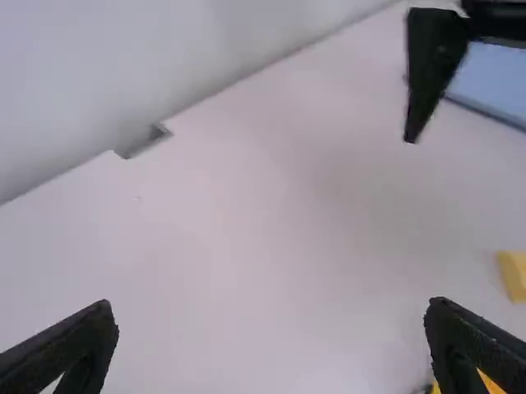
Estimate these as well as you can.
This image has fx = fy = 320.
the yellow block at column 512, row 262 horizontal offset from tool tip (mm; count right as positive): 207
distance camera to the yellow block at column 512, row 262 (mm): 272
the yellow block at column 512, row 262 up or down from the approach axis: down
